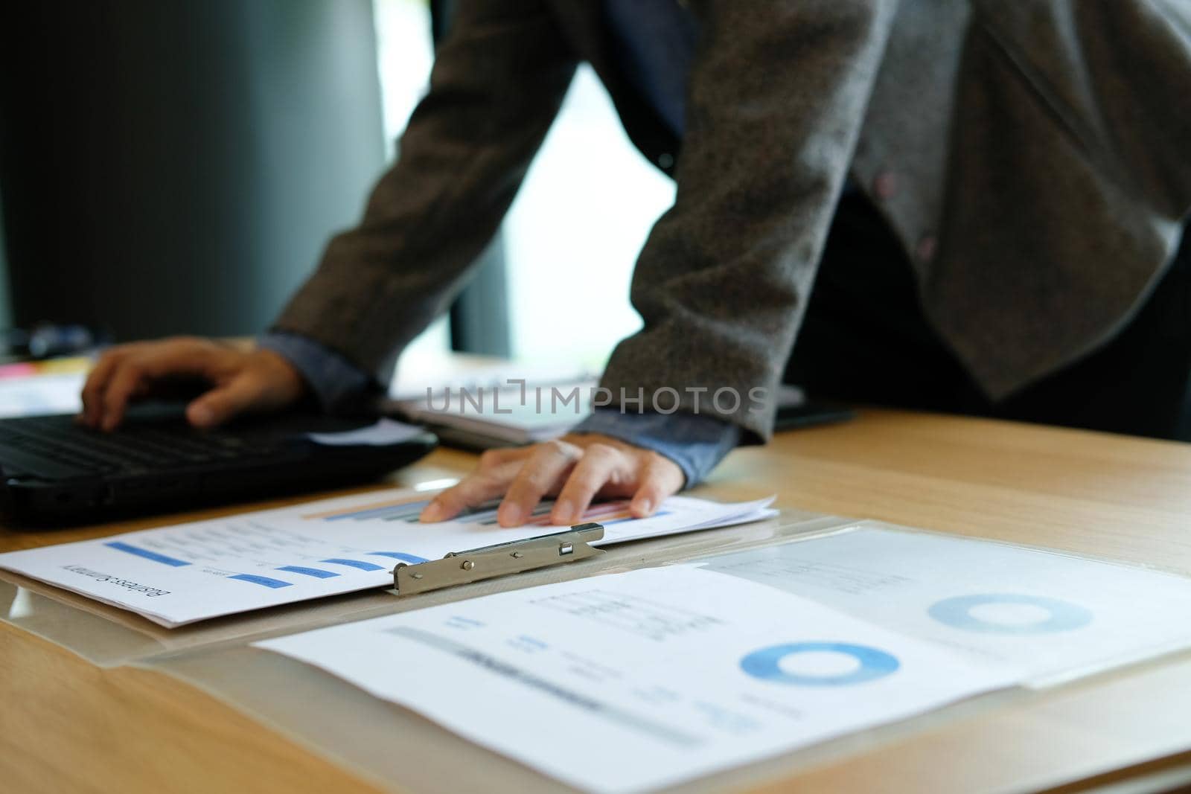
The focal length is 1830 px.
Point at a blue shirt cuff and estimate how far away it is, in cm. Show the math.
Location: (670, 437)
Endpoints: (583, 419), (732, 449)
Apparent size = √((732 − 583)² + (449 − 419)²) = 152 px
True size ≈ 9.0 cm
Distance = focal length × true size ÷ apparent size = 1830 × 9.0 ÷ 152 = 108.4 cm
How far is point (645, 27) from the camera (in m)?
1.41
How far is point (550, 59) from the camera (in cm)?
152.6
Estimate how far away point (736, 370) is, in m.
1.09
